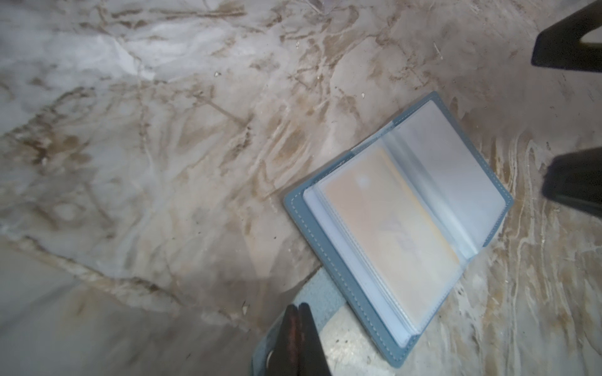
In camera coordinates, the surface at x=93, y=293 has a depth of 9 cm.
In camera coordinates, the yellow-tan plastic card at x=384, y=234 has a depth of 12 cm.
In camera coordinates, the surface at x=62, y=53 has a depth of 11 cm.
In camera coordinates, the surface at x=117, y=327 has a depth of 9 cm.
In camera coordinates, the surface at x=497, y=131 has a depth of 19 cm.
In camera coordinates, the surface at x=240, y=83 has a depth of 13 cm.
